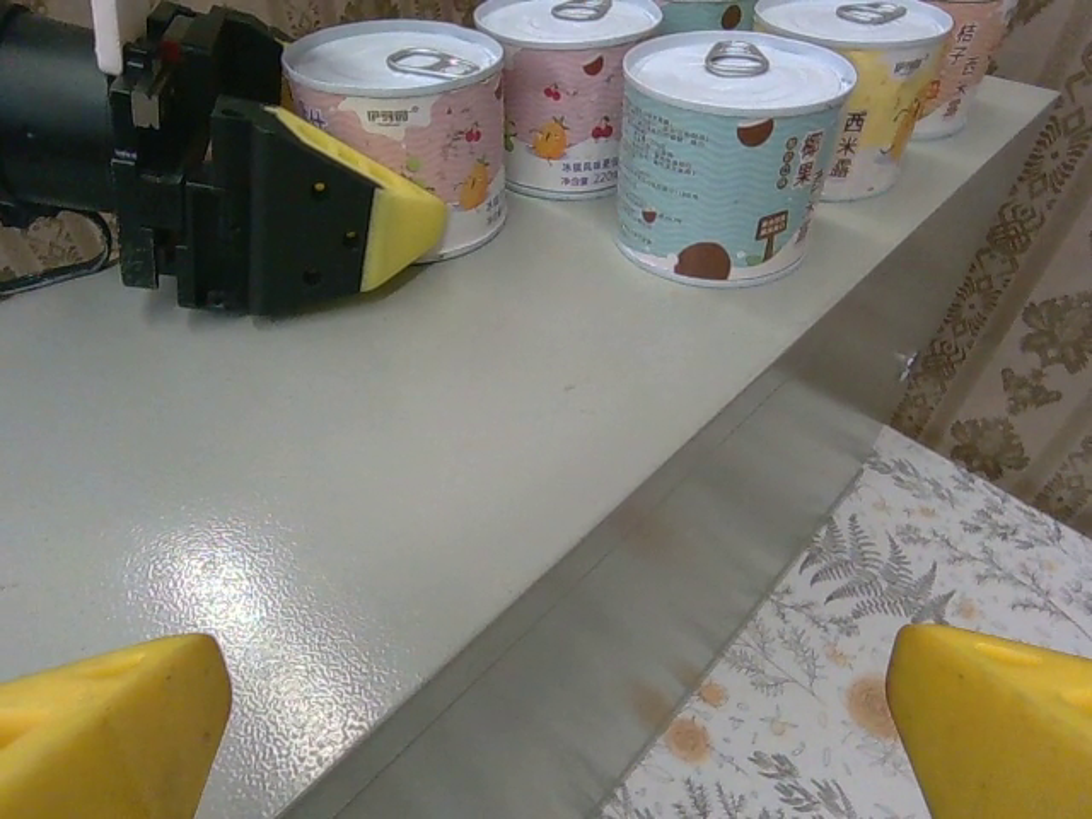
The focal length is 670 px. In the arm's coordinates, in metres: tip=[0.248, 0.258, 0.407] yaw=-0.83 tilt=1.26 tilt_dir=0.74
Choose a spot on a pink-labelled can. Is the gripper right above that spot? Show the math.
Pink-labelled can: at (567, 46)
Where the gripper would land: (557, 773)
Error right in the picture ≈ 0.006 m
Error up in the picture ≈ 0.220 m
Picture right, in the arm's axes = (cos(yaw), sin(yaw)) = (cos(-0.83), sin(-0.83)) = (0.675, -0.738)
Picture up, in the arm's axes = (-sin(yaw), cos(yaw)) = (0.738, 0.675)
Move = error right × picture right + error up × picture up = 0.006 × (0.675, -0.738) + 0.220 × (0.738, 0.675) = (0.166, 0.144) m
New position = tip + move = (0.248, 0.258) + (0.166, 0.144) = (0.414, 0.402) m
Distance to move = √(0.166² + 0.144²) = 0.220 m
Lined up (within 0.02 m)? 0.220 ≥ 0.02, so no
